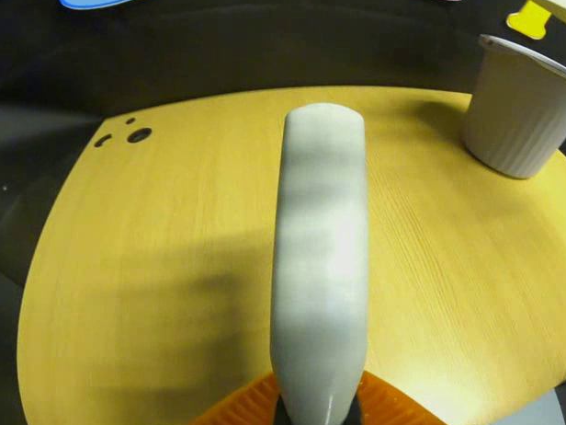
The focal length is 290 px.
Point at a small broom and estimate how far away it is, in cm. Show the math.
Location: (321, 251)
Endpoints: (271, 332), (368, 334)
Span in the image = √((368 - 271)² + (334 - 332)²) = 97 px
Physical span ≈ 3.7 cm
Distance from the camera = focal length × physical span / span in the image = 290 × 3.7 / 97 = 11.1 cm
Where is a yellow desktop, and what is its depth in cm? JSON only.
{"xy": [174, 269], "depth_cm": 30.0}
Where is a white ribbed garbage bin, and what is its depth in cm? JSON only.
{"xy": [525, 119], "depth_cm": 33.2}
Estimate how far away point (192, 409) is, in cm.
20.7
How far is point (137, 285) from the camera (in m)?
0.284
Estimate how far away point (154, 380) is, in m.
0.220
